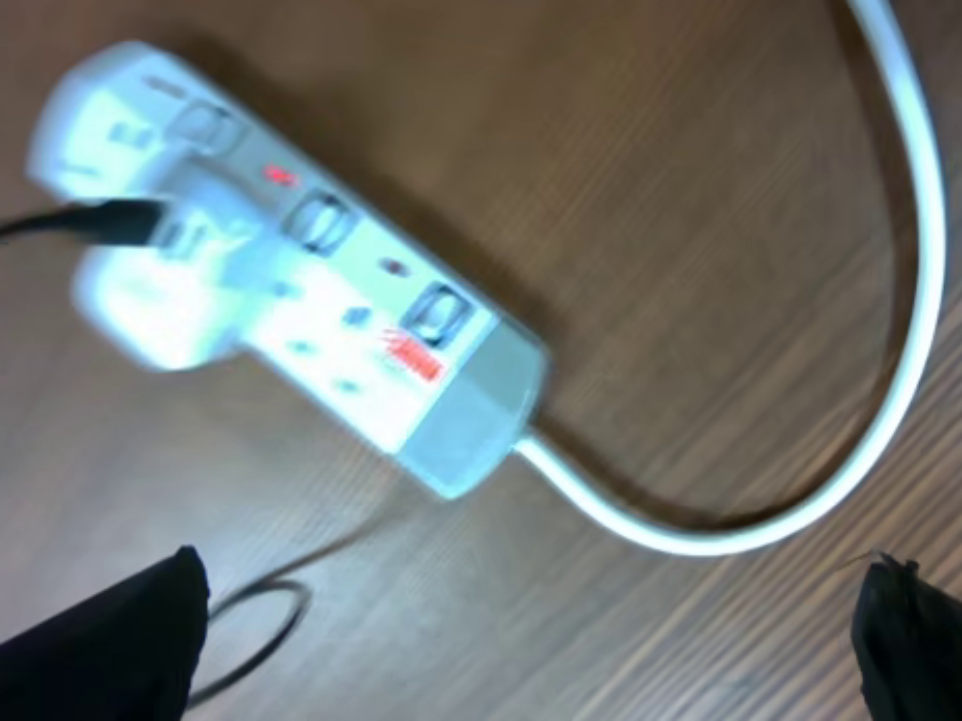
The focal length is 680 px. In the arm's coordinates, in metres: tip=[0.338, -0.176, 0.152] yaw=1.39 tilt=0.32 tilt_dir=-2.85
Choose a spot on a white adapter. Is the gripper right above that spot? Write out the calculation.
White adapter: pixel (278, 274)
Where the gripper would land: (599, 378)
Gap right in the image ≈ -0.114 m
Gap up in the image ≈ 0.038 m
Image right, in the arm's axes = (cos(yaw), sin(yaw)) = (cos(1.39), sin(1.39)) = (0.180, 0.984)
Image up, in the arm's axes = (-sin(yaw), cos(yaw)) = (-0.984, 0.180)
Move = gap right × image right + gap up × image up = -0.114 × (0.180, 0.984) + 0.038 × (-0.984, 0.180) = (-0.058, -0.105) m
New position = tip + move = (0.338, -0.176) + (-0.058, -0.105) = (0.280, -0.281) m
Length of the move = √((-0.058)² + (-0.105)²) = 0.120 m
Lined up (within 0.02 m)? 0.120 ≥ 0.02, so no
